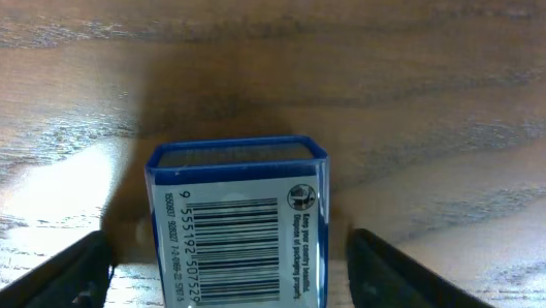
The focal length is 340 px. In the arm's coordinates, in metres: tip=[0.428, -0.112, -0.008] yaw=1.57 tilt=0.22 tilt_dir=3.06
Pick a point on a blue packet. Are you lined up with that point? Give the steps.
Blue packet: pixel (239, 198)
Where the gripper would land: (223, 256)
Offset right in the image ≈ 0.003 m
Offset up in the image ≈ 0.026 m
Image right, in the arm's axes = (cos(yaw), sin(yaw)) = (cos(1.57), sin(1.57)) = (0.001, 1.000)
Image up, in the arm's axes = (-sin(yaw), cos(yaw)) = (-1.000, 0.001)
Move = offset right * image right + offset up * image up = 0.003 * (0.001, 1.000) + 0.026 * (-1.000, 0.001) = (-0.026, 0.003) m
Goal = tip + move = (0.428, -0.112) + (-0.026, 0.003) = (0.402, -0.109) m
Distance to move = sqrt((-0.026)^2 + 0.003^2) = 0.026 m
Lined up (within 0.02 m)? 0.026 >= 0.02, so no
